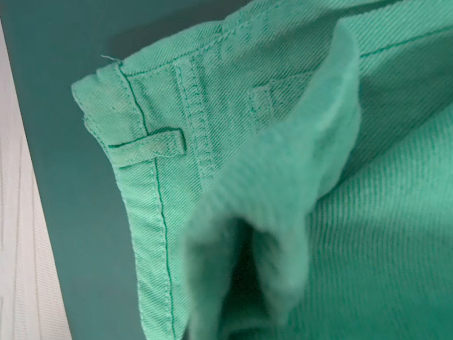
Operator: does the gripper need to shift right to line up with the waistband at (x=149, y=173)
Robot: No.
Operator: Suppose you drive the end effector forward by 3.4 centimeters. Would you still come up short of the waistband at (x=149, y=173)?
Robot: Yes.
